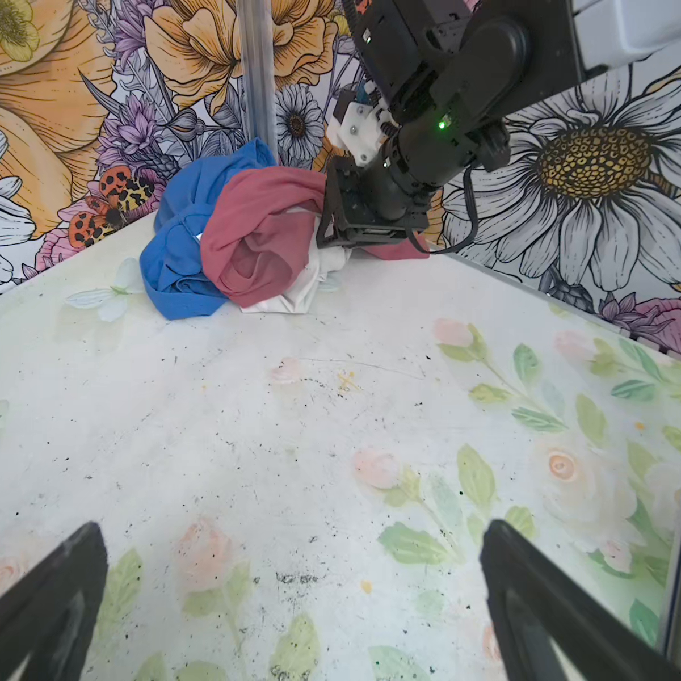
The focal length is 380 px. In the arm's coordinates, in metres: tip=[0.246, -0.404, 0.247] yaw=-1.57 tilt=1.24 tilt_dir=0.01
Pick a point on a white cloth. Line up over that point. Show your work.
White cloth: pixel (326, 259)
Spot straight below the gripper: (300, 666)
Offset right in the image ≈ 0.037 m
Offset up in the image ≈ 0.355 m
Image right, in the arm's axes = (cos(yaw), sin(yaw)) = (cos(-1.57), sin(-1.57)) = (0.001, -1.000)
Image up, in the arm's axes = (-sin(yaw), cos(yaw)) = (1.000, 0.001)
Move = offset right * image right + offset up * image up = 0.037 * (0.001, -1.000) + 0.355 * (1.000, 0.001) = (0.355, -0.037) m
Goal = tip + move = (0.246, -0.404) + (0.355, -0.037) = (0.601, -0.441) m
Distance to move = sqrt(0.355^2 + (-0.037)^2) = 0.357 m
Lined up to begin with (within 0.02 m)? 0.357 >= 0.02, so no
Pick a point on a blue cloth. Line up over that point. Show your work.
Blue cloth: pixel (182, 291)
Spot straight below the gripper: (300, 666)
Offset right in the image ≈ -0.136 m
Offset up in the image ≈ 0.320 m
Image right, in the arm's axes = (cos(yaw), sin(yaw)) = (cos(-1.57), sin(-1.57)) = (0.001, -1.000)
Image up, in the arm's axes = (-sin(yaw), cos(yaw)) = (1.000, 0.001)
Move = offset right * image right + offset up * image up = -0.136 * (0.001, -1.000) + 0.320 * (1.000, 0.001) = (0.320, 0.136) m
Goal = tip + move = (0.246, -0.404) + (0.320, 0.136) = (0.566, -0.268) m
Distance to move = sqrt(0.320^2 + 0.136^2) = 0.348 m
Lined up to begin with (within 0.02 m)? 0.348 >= 0.02, so no
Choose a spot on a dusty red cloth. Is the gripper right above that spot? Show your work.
Dusty red cloth: pixel (254, 244)
Spot straight below the gripper: (300, 666)
Offset right in the image ≈ -0.049 m
Offset up in the image ≈ 0.351 m
Image right, in the arm's axes = (cos(yaw), sin(yaw)) = (cos(-1.57), sin(-1.57)) = (0.001, -1.000)
Image up, in the arm's axes = (-sin(yaw), cos(yaw)) = (1.000, 0.001)
Move = offset right * image right + offset up * image up = -0.049 * (0.001, -1.000) + 0.351 * (1.000, 0.001) = (0.351, 0.049) m
Goal = tip + move = (0.246, -0.404) + (0.351, 0.049) = (0.597, -0.355) m
Distance to move = sqrt(0.351^2 + 0.049^2) = 0.354 m
Lined up (within 0.02 m)? 0.354 >= 0.02, so no
